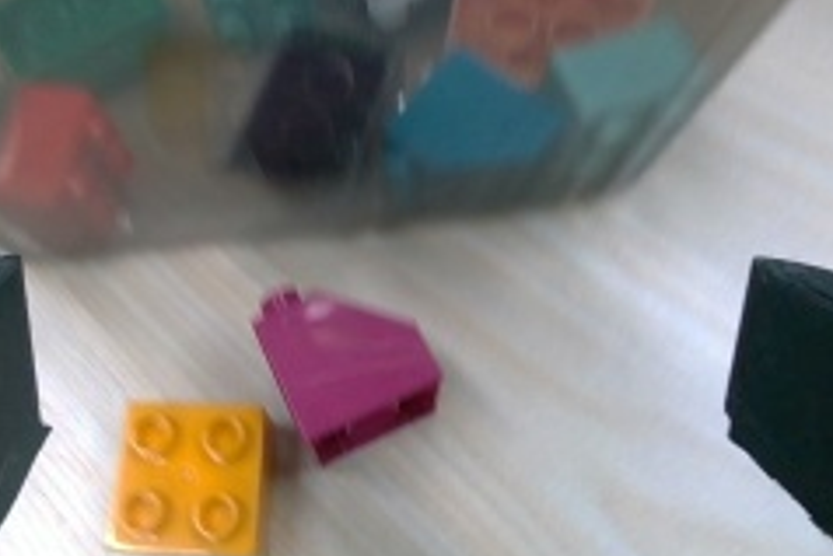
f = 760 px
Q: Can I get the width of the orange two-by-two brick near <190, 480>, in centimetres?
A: Looks like 3.3 cm.
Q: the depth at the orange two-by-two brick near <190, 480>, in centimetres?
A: Depth: 16.2 cm.
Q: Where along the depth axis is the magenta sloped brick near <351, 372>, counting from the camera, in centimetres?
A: It's 15.7 cm away.
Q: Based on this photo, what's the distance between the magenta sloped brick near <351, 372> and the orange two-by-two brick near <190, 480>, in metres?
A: Roughly 0.042 m.
